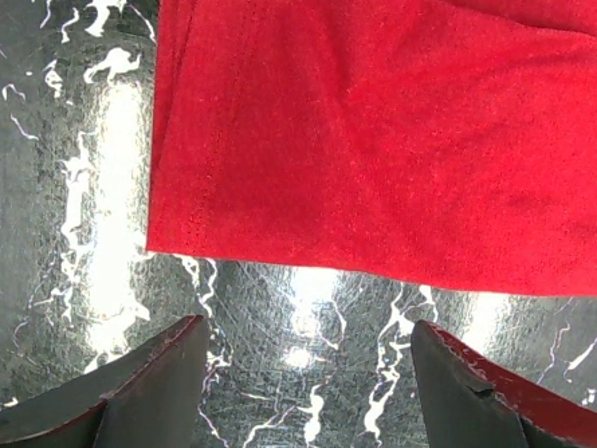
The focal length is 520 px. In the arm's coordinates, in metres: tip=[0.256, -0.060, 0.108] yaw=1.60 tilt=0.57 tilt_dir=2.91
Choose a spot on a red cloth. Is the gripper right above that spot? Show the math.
Red cloth: pixel (372, 110)
Where the gripper would land: (278, 242)
Error right in the image ≈ 0.042 m
Error up in the image ≈ 0.058 m
Image right, in the arm's axes = (cos(yaw), sin(yaw)) = (cos(1.60), sin(1.60)) = (-0.029, 1.000)
Image up, in the arm's axes = (-sin(yaw), cos(yaw)) = (-1.000, -0.029)
Move = error right · image right + error up · image up = 0.042 · (-0.029, 1.000) + 0.058 · (-1.000, -0.029) = (-0.059, 0.040) m
New position = tip + move = (0.256, -0.060) + (-0.059, 0.040) = (0.197, -0.020) m
Distance to move = √((-0.059)² + 0.040²) = 0.071 m
Lined up (within 0.02 m)? 0.071 ≥ 0.02, so no
